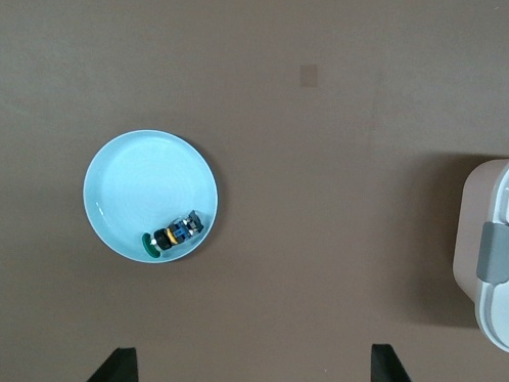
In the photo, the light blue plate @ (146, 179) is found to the left of the gripper.
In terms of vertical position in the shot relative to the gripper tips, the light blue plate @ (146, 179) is further up.
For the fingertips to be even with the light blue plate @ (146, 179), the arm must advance 40 cm.
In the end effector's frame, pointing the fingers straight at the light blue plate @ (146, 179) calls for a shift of 18 cm to the left and 6 cm up.
